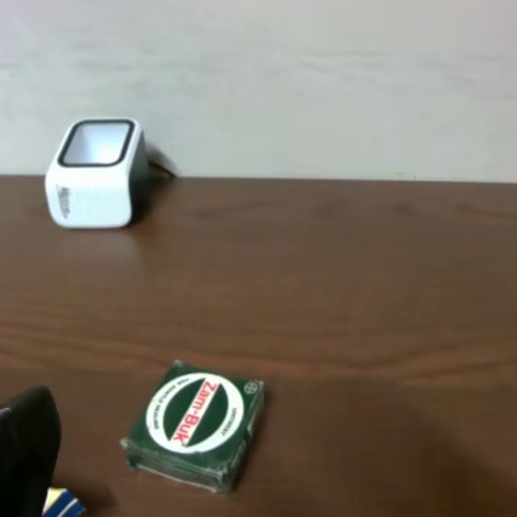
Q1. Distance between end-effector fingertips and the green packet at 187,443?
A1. About 17.5 centimeters.

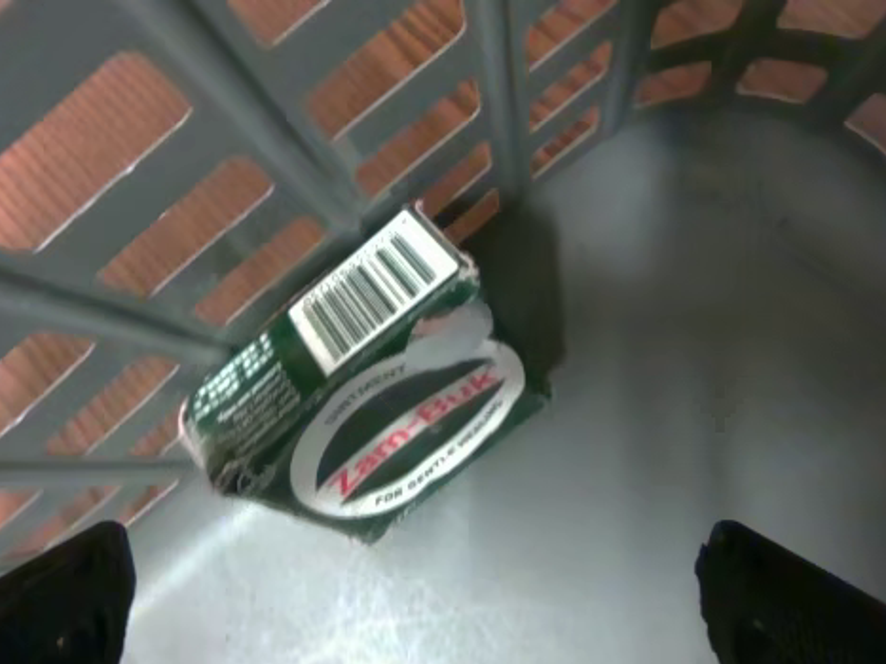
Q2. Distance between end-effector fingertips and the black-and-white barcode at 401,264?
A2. About 5.0 centimeters.

